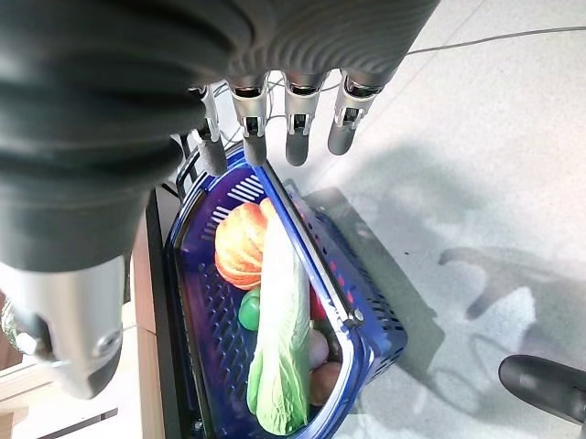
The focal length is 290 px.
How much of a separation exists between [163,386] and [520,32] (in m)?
0.93

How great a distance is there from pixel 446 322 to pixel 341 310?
378 mm

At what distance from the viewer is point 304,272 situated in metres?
0.45

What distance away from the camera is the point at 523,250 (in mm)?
512

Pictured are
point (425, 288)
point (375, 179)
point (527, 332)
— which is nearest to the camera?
point (527, 332)

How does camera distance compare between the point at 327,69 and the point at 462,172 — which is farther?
the point at 462,172

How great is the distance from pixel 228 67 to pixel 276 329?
367 millimetres

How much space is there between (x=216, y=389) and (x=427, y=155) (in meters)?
0.64

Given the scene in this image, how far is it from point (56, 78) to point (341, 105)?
11.9cm

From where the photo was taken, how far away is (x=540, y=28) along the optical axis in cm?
57.0

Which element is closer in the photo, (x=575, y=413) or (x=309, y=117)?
(x=309, y=117)

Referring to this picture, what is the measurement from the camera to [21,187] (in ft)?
0.14

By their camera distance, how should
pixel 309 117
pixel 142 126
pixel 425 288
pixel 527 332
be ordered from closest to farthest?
pixel 142 126
pixel 309 117
pixel 527 332
pixel 425 288

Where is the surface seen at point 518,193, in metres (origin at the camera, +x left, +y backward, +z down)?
(-0.443, -0.535, -0.072)

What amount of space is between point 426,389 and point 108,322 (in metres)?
0.65

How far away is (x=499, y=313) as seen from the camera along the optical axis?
513 millimetres

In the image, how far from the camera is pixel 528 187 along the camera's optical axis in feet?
1.73

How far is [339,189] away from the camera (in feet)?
2.65

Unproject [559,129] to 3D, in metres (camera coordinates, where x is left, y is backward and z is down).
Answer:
(-0.505, -0.516, -0.184)

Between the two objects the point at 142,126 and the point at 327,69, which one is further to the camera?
the point at 327,69

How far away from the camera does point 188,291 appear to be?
21.60 inches

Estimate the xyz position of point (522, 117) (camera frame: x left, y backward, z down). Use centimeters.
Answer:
(-47.1, -55.9, -22.1)

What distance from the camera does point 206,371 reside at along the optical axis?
0.47m
